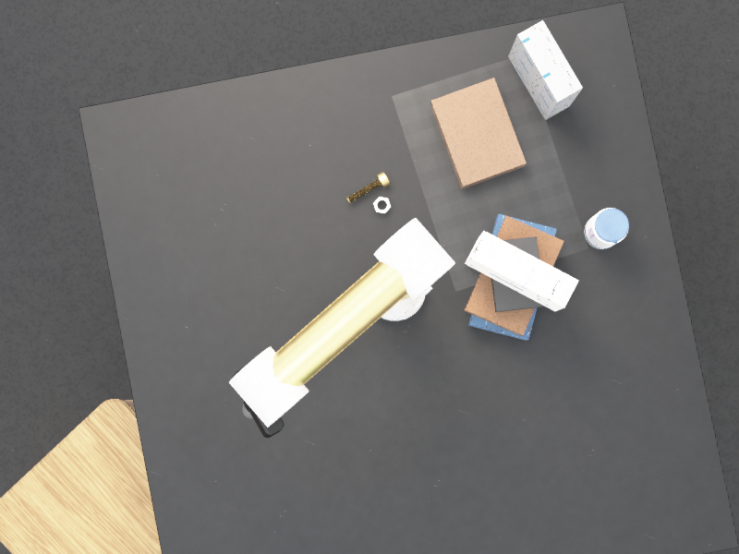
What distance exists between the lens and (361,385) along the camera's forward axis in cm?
331.2

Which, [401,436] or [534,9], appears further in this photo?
[534,9]

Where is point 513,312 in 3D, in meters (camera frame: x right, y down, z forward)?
(0.287, 0.071, 3.222)

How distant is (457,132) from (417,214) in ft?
0.623

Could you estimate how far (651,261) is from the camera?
3.330m

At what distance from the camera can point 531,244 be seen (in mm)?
3200

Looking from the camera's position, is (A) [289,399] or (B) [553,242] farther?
(B) [553,242]

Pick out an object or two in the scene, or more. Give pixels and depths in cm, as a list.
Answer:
- bolt [370,186]: 331.7 cm
- jar [606,228]: 318.4 cm

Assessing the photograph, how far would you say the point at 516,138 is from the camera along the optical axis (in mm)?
3297

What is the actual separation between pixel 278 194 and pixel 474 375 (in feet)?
1.809

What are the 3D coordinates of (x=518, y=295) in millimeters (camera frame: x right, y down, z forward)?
(296, 36, 3193)

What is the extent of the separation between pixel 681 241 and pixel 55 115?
165.3 centimetres

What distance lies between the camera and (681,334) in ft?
10.891

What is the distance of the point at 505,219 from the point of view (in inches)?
127.33

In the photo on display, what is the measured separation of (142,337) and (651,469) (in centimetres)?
108.1

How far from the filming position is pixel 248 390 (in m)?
2.791

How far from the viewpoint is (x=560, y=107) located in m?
3.266
